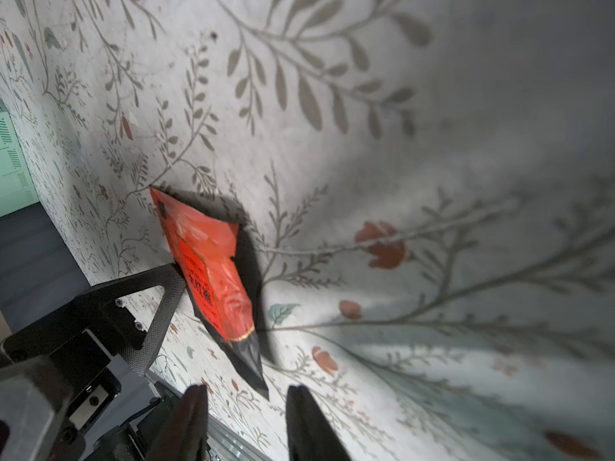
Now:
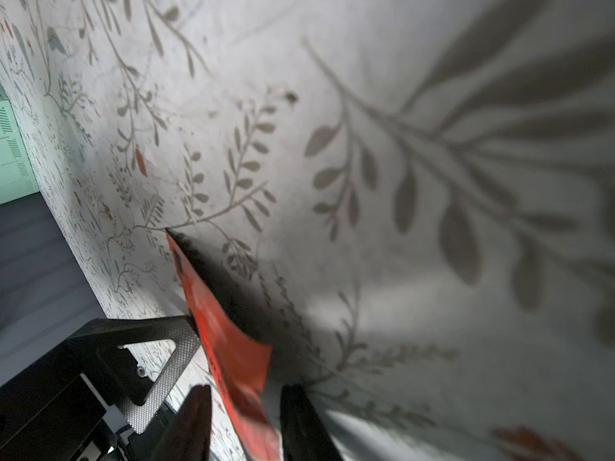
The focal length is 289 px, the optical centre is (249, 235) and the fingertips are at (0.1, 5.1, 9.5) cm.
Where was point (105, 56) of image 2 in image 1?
[93, 41]
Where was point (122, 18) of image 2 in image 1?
[103, 6]
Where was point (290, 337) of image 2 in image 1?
[246, 236]
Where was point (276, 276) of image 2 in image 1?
[228, 185]
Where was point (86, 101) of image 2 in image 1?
[79, 87]
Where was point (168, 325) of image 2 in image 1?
[158, 272]
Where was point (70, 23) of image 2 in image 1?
[63, 20]
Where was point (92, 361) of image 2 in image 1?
[96, 315]
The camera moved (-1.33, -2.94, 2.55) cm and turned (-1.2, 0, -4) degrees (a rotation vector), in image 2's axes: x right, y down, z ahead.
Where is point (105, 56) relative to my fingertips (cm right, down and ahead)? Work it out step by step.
Same point in image 1: (93, 41)
Lens distortion: small, but non-square pixels can throw off triangulation
Depth by eye ≈ 10.1 cm
Right of the camera ≈ -5.0 cm
Down from the camera ≈ -5.8 cm
Offset = (right, down, depth) − fingertips = (-5.0, -5.8, 10.1) − (0.1, 5.1, 9.5) = (-5.1, -10.9, 0.6) cm
Between the fingers? no
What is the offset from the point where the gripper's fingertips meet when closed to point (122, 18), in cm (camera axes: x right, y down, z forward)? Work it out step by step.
Same point in image 1: (103, 6)
Lens distortion: small, but non-square pixels can throw off triangulation
Depth by eye ≈ 8.2 cm
Right of the camera ≈ -3.6 cm
Down from the camera ≈ -5.8 cm
Offset = (right, down, depth) − fingertips = (-3.6, -5.8, 8.2) − (0.1, 5.1, 9.5) = (-3.7, -10.9, -1.3) cm
Between the fingers? no
